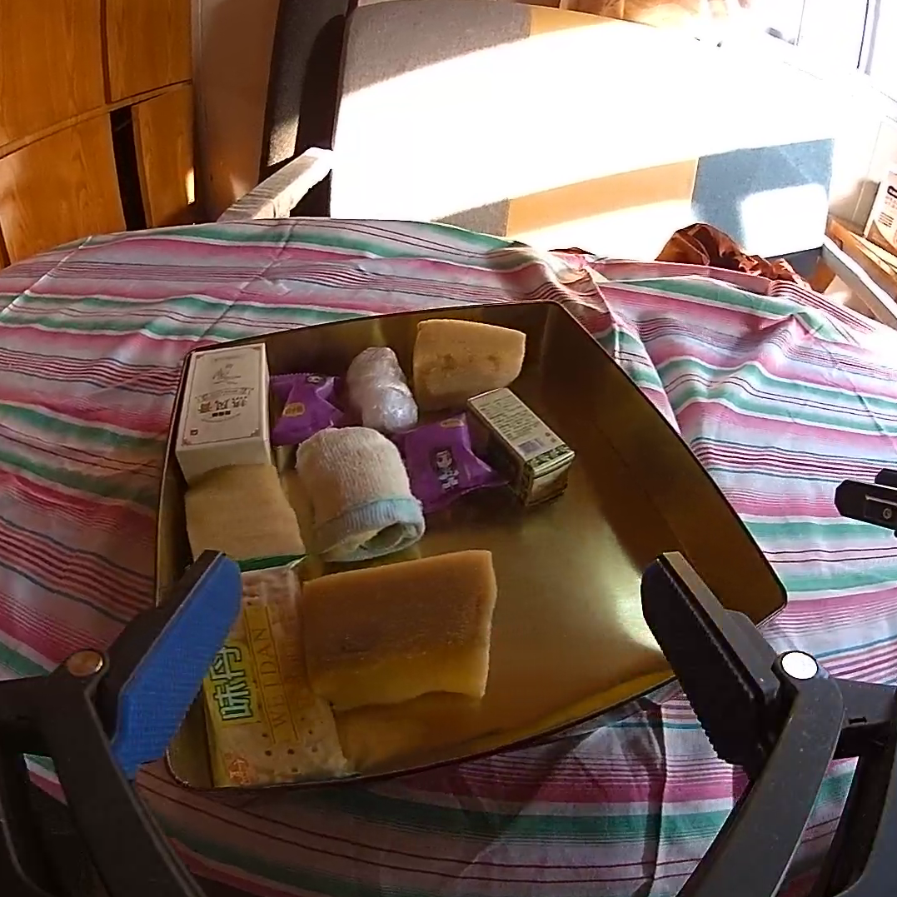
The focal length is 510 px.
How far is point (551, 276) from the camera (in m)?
0.486
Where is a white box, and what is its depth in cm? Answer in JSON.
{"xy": [221, 409], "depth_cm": 27.2}
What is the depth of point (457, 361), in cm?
32.2
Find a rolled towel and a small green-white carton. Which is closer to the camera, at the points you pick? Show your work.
Rolled towel: at (361, 492), depth ≈ 24.5 cm
Small green-white carton: at (520, 446), depth ≈ 28.8 cm
Compare the depths: 24.5 < 28.8
Answer: rolled towel
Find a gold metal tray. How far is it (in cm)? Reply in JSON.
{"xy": [652, 459], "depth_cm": 29.4}
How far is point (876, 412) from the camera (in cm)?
41.1
